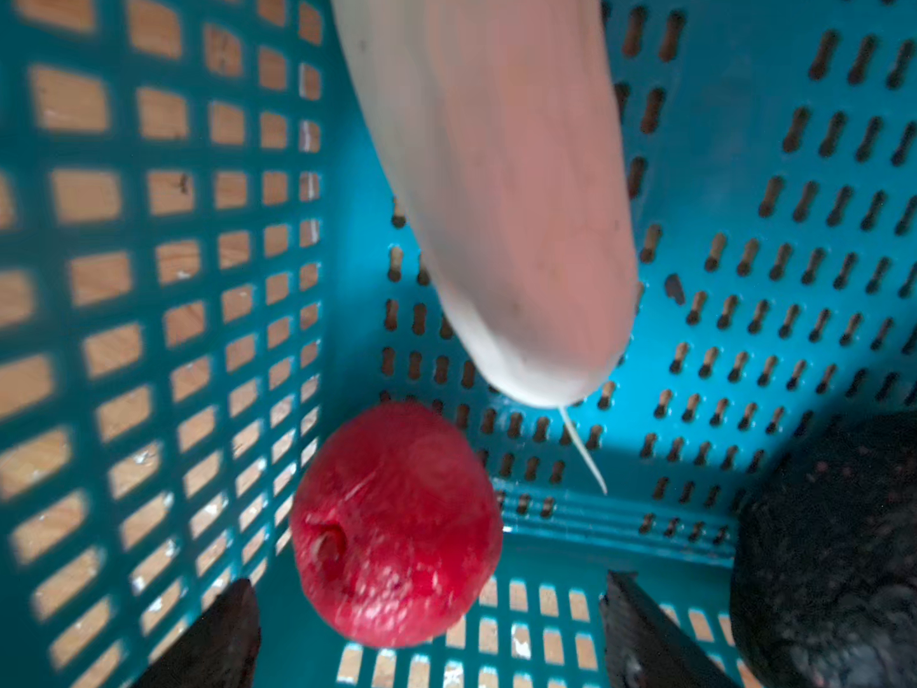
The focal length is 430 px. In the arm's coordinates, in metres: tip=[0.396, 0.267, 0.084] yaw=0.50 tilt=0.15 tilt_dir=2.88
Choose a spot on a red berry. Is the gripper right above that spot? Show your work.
Red berry: at (397, 522)
Spot straight below the gripper: (429, 575)
Error right in the picture: about -0.008 m
Error up in the picture: about 0.010 m
Picture right, in the arm's axes = (cos(yaw), sin(yaw)) = (cos(0.50), sin(0.50)) = (0.878, 0.479)
Picture up, in the arm's axes = (-sin(yaw), cos(yaw)) = (-0.479, 0.878)
Move = error right * picture right + error up * picture up = -0.008 * (0.878, 0.479) + 0.010 * (-0.479, 0.878) = (-0.012, 0.005) m
New position = tip + move = (0.396, 0.267) + (-0.012, 0.005) = (0.384, 0.272) m
Distance to move = sqrt((-0.012)^2 + 0.005^2) = 0.013 m
Lined up (within 0.02 m)? 0.013 < 0.02, so yes
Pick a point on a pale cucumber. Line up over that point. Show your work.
Pale cucumber: at (502, 182)
Spot straight below the gripper: (429, 575)
Error right in the picture: about 0.013 m
Error up in the picture: about 0.080 m
Picture right, in the arm's axes = (cos(yaw), sin(yaw)) = (cos(0.50), sin(0.50)) = (0.878, 0.479)
Picture up, in the arm's axes = (-sin(yaw), cos(yaw)) = (-0.479, 0.878)
Move = error right * picture right + error up * picture up = 0.013 * (0.878, 0.479) + 0.080 * (-0.479, 0.878) = (-0.027, 0.076) m
New position = tip + move = (0.396, 0.267) + (-0.027, 0.076) = (0.369, 0.343) m
Distance to move = sqrt((-0.027)^2 + 0.076^2) = 0.081 m
Lined up before moving (within 0.02 m)? 0.081 >= 0.02, so no
